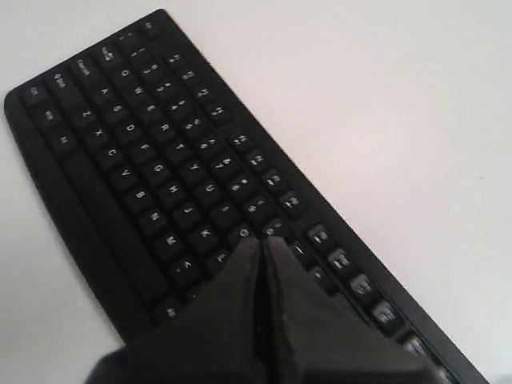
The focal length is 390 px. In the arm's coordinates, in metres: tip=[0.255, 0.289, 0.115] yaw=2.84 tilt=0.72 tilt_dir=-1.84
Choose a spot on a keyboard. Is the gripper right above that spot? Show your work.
Keyboard: at (155, 171)
Where the gripper would land: (258, 307)
Gap right in the picture ≈ -0.069 m
Gap up in the picture ≈ 0.084 m
Picture right, in the arm's axes = (cos(yaw), sin(yaw)) = (cos(2.84), sin(2.84)) = (-0.955, 0.297)
Picture up, in the arm's axes = (-sin(yaw), cos(yaw)) = (-0.297, -0.955)
Move = gap right × picture right + gap up × picture up = -0.069 × (-0.955, 0.297) + 0.084 × (-0.297, -0.955) = (0.041, -0.101) m
Goal = tip + move = (0.255, 0.289) + (0.041, -0.101) = (0.296, 0.188) m
Distance to move = √(0.041² + (-0.101)²) = 0.109 m
Lined up (within 0.02 m)? 0.109 ≥ 0.02, so no
